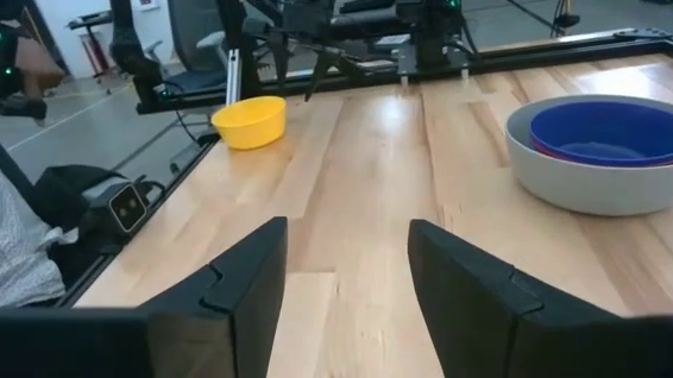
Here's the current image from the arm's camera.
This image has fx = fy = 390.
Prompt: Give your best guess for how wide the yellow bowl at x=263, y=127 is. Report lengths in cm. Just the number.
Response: 10.3

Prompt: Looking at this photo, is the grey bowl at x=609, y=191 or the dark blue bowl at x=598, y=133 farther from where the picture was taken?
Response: dark blue bowl

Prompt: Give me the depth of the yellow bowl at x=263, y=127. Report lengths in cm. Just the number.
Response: 57.9

